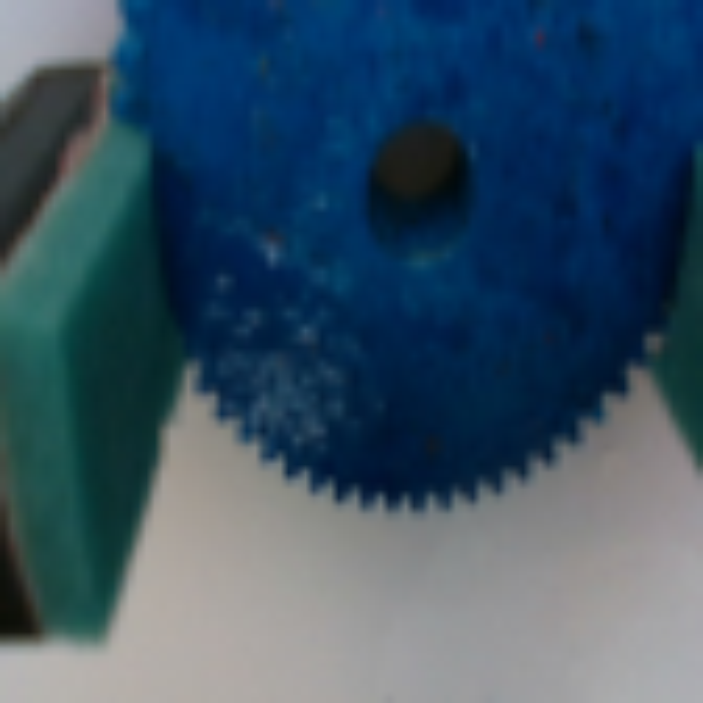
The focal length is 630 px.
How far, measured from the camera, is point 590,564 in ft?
0.824

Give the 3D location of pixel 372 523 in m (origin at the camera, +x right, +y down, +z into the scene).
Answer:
(0.007, 0.067, 0.244)

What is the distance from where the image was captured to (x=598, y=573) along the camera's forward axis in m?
0.253

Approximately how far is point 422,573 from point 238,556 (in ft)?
0.250

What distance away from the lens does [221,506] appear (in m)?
0.242

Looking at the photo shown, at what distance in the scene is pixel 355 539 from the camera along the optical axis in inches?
9.71

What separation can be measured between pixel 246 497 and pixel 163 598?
0.069 m

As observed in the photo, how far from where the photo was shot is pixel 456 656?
0.886 ft

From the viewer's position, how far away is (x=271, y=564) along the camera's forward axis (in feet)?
0.827

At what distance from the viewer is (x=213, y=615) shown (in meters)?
0.262

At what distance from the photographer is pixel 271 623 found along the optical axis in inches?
10.37

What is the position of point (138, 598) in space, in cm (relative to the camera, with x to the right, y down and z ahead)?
(-9.6, 10.9, 26.0)

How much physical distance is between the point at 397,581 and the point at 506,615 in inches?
2.08

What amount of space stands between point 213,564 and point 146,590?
36mm

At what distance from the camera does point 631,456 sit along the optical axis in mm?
234

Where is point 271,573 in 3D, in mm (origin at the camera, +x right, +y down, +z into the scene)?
(-35, 92, 254)

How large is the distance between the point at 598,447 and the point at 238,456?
0.138 meters

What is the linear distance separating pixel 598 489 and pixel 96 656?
0.242 meters
